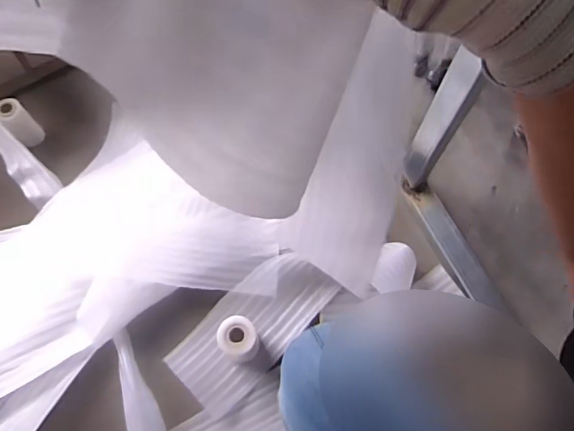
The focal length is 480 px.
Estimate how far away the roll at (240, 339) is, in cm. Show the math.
Opposite edges: (237, 315), (237, 363)
Physical span ~ 7.9 cm
Span in the image = 363 - 315 = 48 px
Depth = focal length * physical span / span in the image = 480 * 7.9 / 48 = 79.0 cm
